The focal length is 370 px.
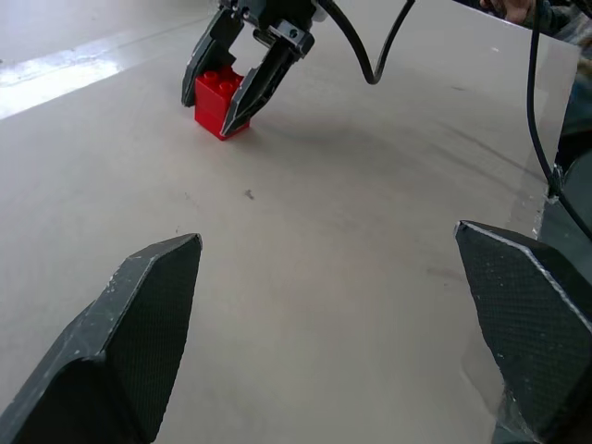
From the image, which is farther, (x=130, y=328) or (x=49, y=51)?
(x=49, y=51)

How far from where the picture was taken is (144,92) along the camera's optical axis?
29.7cm

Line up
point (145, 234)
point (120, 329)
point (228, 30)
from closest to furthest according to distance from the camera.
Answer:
point (120, 329)
point (145, 234)
point (228, 30)

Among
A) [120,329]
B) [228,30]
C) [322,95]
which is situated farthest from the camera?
[322,95]

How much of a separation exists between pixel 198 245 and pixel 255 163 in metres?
0.17

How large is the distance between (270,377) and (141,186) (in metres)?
0.14

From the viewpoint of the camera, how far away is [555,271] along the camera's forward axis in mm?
67

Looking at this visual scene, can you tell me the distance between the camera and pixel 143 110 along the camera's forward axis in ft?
0.93

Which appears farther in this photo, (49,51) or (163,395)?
(49,51)

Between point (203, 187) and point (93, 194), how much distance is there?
6.5cm

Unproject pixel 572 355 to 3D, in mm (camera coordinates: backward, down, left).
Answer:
(-60, 22, -46)

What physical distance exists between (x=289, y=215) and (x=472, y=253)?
0.488 ft

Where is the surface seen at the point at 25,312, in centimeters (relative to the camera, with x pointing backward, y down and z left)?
(-16.7, 4.1, 12.5)

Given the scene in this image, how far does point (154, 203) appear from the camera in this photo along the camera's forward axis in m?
0.22

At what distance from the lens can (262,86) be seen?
0.25 meters

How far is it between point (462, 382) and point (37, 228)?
9.20 inches

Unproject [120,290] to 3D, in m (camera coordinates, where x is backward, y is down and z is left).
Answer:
(-0.066, 0.012, 0.032)

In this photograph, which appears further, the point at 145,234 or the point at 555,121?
the point at 555,121

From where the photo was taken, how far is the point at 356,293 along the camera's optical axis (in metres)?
0.20

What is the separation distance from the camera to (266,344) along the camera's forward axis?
6.77 inches

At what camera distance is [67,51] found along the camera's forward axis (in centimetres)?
32.4

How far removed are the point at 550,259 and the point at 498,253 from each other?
0.040 ft

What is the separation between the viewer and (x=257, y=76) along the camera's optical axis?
247 millimetres
